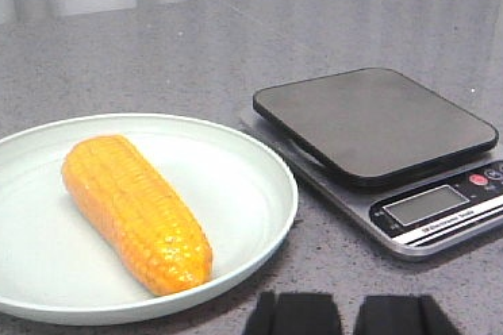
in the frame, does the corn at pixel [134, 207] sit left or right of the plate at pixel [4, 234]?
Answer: Right
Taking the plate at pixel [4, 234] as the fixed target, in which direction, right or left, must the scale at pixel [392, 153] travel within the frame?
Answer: Left
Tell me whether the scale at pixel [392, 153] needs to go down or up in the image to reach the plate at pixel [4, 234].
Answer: Down
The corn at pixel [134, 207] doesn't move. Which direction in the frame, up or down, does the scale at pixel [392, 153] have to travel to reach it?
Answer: Down
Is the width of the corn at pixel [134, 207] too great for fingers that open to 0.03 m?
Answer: Yes
